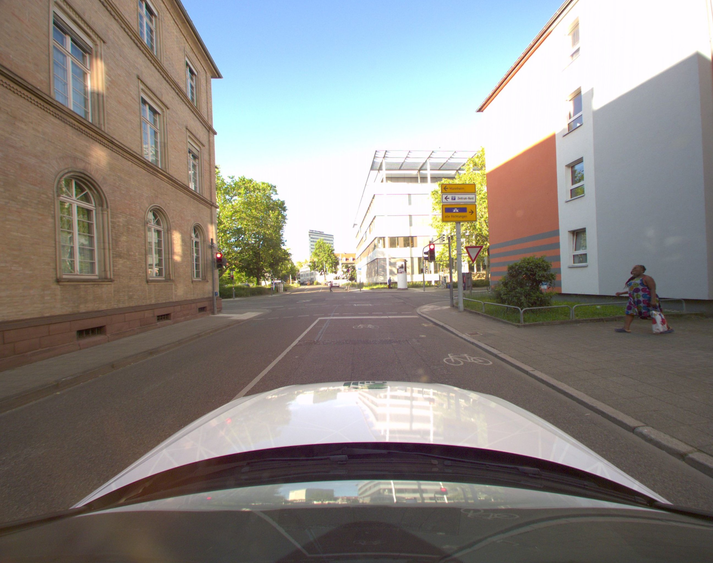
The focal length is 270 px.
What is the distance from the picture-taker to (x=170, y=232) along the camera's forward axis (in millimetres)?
10866

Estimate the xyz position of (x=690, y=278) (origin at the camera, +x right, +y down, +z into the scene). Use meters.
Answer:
(9.28, -0.04, 7.52)

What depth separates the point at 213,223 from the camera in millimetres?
14586

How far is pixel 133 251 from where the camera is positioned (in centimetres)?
881

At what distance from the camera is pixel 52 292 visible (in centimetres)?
623

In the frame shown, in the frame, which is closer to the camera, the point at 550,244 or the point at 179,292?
the point at 179,292

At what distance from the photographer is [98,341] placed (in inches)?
285

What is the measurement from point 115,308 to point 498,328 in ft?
37.1

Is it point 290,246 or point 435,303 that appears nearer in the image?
point 435,303

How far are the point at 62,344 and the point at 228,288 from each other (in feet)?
96.9

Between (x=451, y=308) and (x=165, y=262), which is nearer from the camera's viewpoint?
(x=165, y=262)

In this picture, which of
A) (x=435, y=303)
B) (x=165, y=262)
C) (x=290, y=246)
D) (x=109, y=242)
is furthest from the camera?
(x=290, y=246)

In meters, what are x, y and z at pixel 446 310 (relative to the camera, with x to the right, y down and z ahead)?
(3.90, 1.37, 12.26)

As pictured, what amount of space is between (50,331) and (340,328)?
692cm

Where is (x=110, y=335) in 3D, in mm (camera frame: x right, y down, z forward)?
(-7198, 1575, 7645)

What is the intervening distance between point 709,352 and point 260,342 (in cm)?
910

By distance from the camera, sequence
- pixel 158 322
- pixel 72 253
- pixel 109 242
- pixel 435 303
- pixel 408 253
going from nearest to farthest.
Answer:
pixel 72 253 < pixel 109 242 < pixel 158 322 < pixel 435 303 < pixel 408 253

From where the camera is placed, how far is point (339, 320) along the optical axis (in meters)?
10.6

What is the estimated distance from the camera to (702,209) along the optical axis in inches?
285

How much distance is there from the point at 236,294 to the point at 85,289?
27941mm

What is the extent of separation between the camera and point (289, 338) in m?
7.39

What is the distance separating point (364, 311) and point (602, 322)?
8.68m

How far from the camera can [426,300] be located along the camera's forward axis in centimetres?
1875
